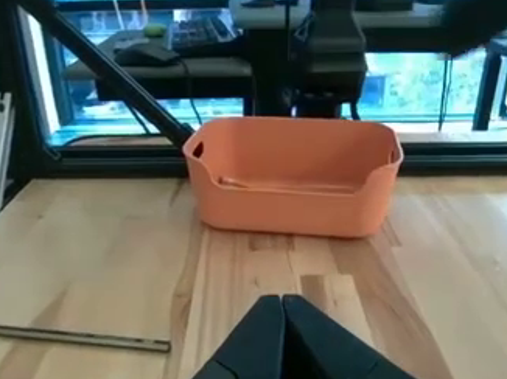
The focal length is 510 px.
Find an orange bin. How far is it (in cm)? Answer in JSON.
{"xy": [293, 174], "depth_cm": 59.4}
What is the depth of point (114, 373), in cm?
32.9
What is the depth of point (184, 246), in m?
0.478
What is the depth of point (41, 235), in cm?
50.0
